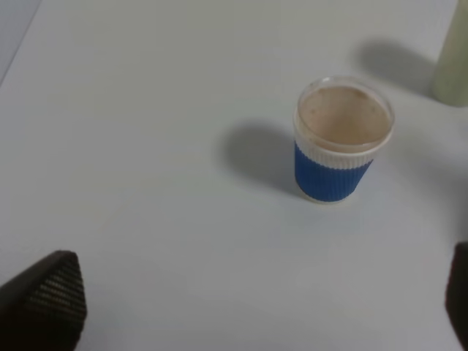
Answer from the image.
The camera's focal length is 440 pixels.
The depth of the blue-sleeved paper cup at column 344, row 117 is 35.8 centimeters.
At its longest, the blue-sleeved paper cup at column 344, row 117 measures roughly 10.7 centimeters.
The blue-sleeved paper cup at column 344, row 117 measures 7.2 centimeters across.
